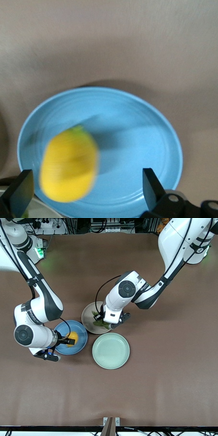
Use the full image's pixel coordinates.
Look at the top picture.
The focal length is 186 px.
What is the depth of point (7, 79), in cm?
22.4
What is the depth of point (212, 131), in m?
0.217
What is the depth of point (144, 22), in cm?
18.5
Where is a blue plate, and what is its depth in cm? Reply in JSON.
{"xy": [138, 146], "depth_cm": 22.3}
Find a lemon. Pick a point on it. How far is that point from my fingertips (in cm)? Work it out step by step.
Where the fingertips would meet: pixel (88, 171), depth ≈ 16.4 cm
Lemon: pixel (69, 166), depth ≈ 18.2 cm
Forward = object depth - fingertip depth = 18.2 - 16.4 = 1.8 cm
Right of the fingertips ≈ -2.0 cm
Down from the fingertips ≈ 0.2 cm
Total distance = sqrt(forward^2 + right^2 + down^2) = sqrt(1.8^2 + (-2.0)^2 + 0.2^2) = 2.7 cm
